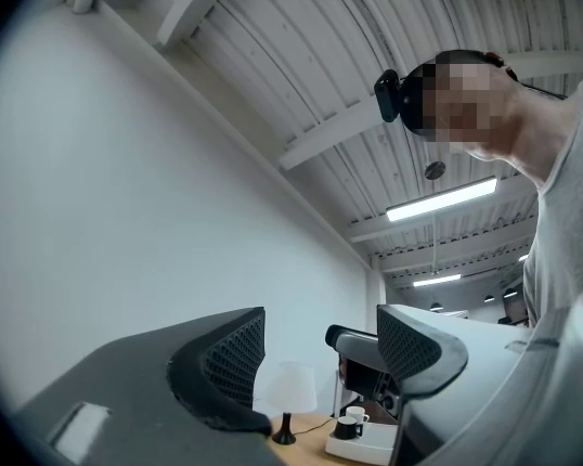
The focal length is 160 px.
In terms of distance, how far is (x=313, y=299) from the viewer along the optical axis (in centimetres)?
175.3

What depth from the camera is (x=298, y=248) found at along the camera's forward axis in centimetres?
176.9

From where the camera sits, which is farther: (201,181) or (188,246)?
(201,181)

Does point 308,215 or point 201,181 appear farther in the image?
point 308,215

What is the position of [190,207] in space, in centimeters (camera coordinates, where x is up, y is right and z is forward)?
(16.3, -69.4, 104.1)

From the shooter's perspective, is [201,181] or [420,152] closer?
[201,181]

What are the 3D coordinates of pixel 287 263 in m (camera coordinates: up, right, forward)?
(-0.304, -0.040, 1.605)

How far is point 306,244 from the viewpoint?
1.885 metres

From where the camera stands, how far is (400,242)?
109.24 inches

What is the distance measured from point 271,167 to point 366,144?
1003mm

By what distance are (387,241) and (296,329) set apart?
2.391 m

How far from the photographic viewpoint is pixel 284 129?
4.972ft

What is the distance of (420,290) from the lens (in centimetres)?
366.9

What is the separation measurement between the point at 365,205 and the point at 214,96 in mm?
2194

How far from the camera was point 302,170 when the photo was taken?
187.8 cm

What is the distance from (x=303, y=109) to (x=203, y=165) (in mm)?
1026

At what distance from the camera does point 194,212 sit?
1.059m
